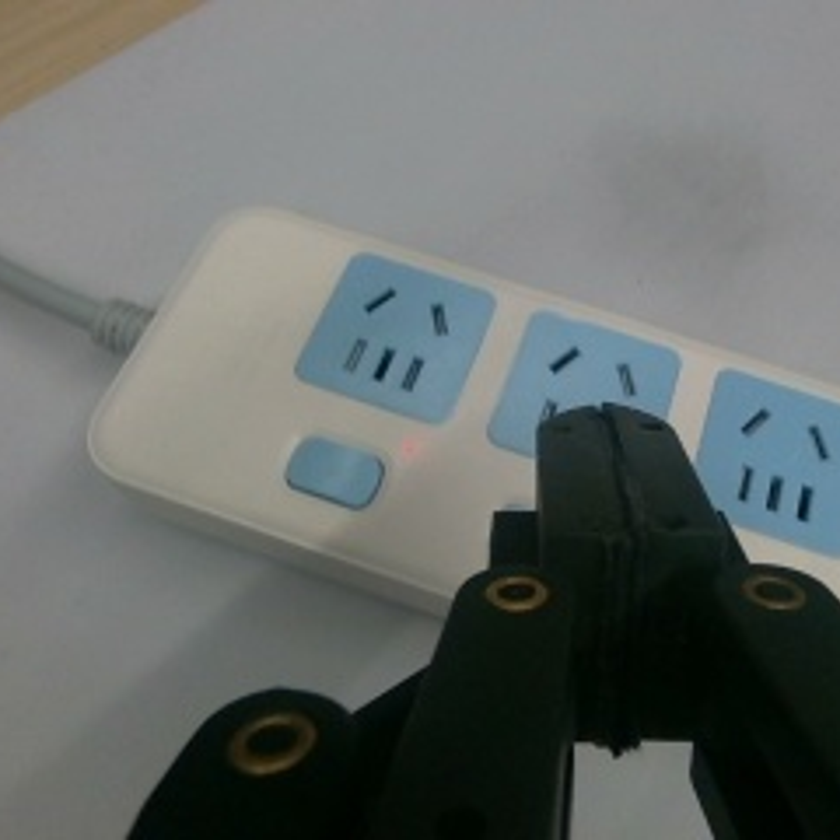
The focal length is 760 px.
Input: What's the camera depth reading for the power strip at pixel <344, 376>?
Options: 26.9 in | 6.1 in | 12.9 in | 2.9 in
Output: 6.1 in
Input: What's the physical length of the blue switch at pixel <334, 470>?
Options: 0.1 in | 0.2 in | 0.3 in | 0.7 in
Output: 0.7 in
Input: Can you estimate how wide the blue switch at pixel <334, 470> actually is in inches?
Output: 0.4 in.
